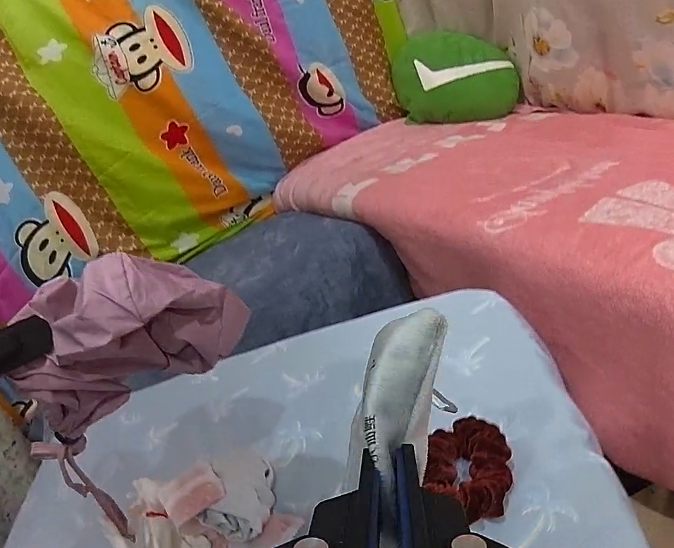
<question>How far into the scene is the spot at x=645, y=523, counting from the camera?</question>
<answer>The z-distance from the camera to the spot at x=645, y=523 is 13.8 inches.</answer>
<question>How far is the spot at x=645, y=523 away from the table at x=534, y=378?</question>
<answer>Between the spot at x=645, y=523 and the table at x=534, y=378, the distance is 10.7 inches.</answer>
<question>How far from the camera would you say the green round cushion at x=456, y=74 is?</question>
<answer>The green round cushion at x=456, y=74 appears at a camera distance of 43.1 inches.</answer>
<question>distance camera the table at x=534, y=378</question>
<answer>The table at x=534, y=378 appears at a camera distance of 13.0 inches.</answer>
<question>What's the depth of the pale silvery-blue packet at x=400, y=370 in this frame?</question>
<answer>The estimated depth of the pale silvery-blue packet at x=400, y=370 from the camera is 4.7 inches.</answer>
